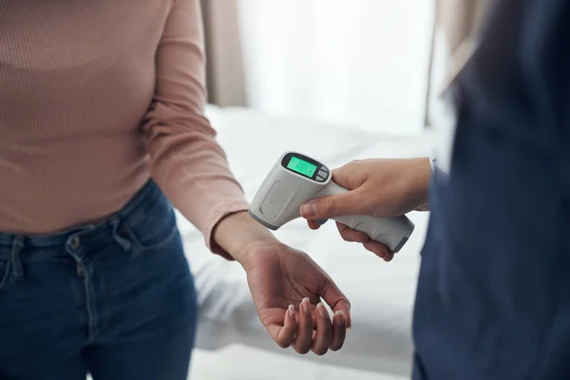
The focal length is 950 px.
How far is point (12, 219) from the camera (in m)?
1.05
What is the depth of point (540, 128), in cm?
69.6
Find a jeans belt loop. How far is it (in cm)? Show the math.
Position in the image: (17, 259)
Opposite edges: (17, 236), (17, 281)
Size in pixels = 281 - 236 = 45 px
Physical size ≈ 5.0 cm
Distance from the camera = focal length * physical size / size in pixels = 950 * 5.0 / 45 = 105.6 cm
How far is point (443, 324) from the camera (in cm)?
81.2
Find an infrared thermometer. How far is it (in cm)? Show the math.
Position in the image: (312, 186)
Opposite edges: (264, 180), (410, 234)
Size in pixels = sqrt((410 - 264)^2 + (234 - 180)^2) = 156 px
Physical size ≈ 16.9 cm
Distance from the camera = focal length * physical size / size in pixels = 950 * 16.9 / 156 = 102.9 cm
